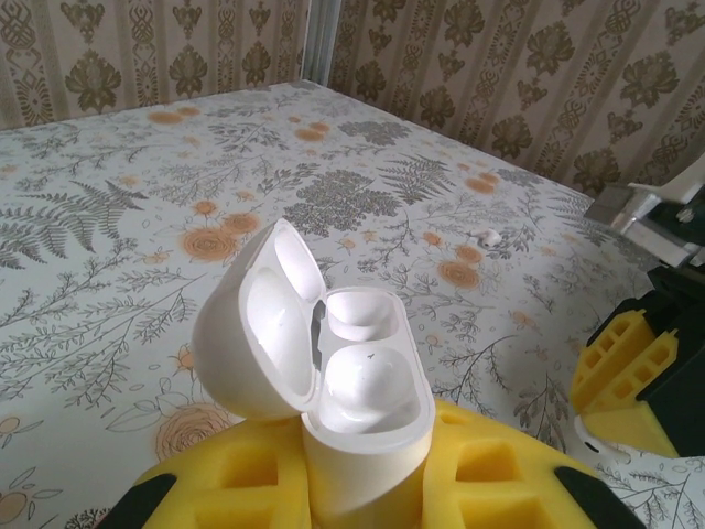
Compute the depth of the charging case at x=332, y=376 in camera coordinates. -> 8 centimeters.
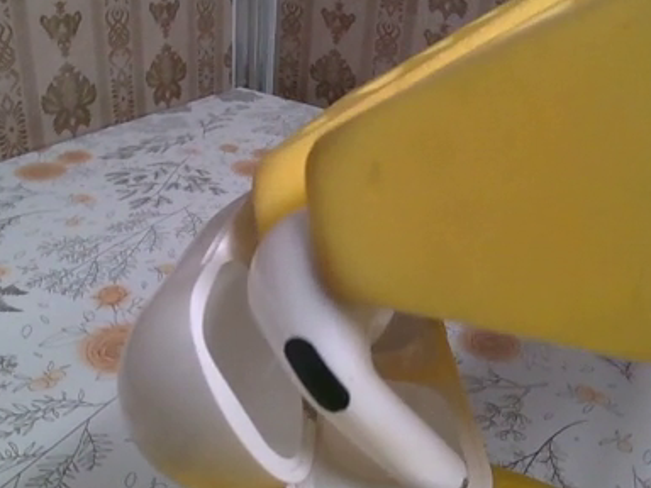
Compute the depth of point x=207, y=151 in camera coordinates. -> 66 centimeters.
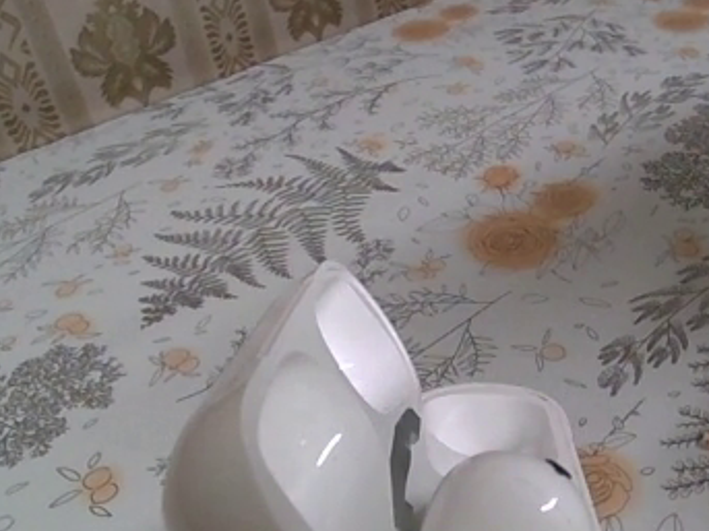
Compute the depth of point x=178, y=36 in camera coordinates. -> 57 centimeters.
